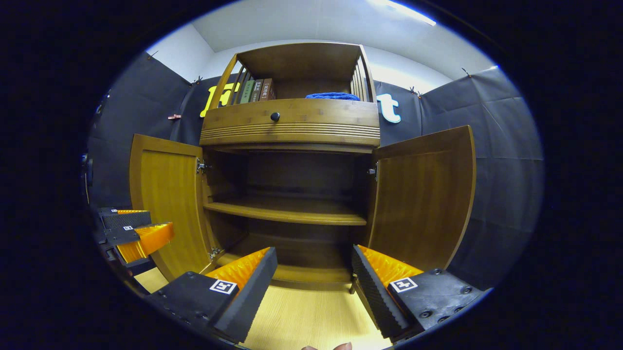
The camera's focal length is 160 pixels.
Quick one: the point at [268, 110] or the point at [221, 273], which is farther out from the camera? Format: JSON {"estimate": "point at [268, 110]"}
Can you estimate how far the point at [268, 110] is from the point at [278, 122]? I need it in centimetres. Round it. Format: JSON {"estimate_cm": 2}
Is the point at [304, 176] nearer to the point the photo was taken from than the point at [278, 122]? Format: JSON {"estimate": false}
For this image, determine the depth of the point at [335, 70]. I need it in centimetres. Round it. Format: JSON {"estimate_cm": 26}
Give me the direct distance from the point at [354, 119] to the point at [335, 70]. I need it in centimetres. Round it. Format: JSON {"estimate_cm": 22}
How far away does the point at [354, 119] sit from the point where this was shot? I need it in centimetres. Round it. Format: JSON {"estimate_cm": 15}
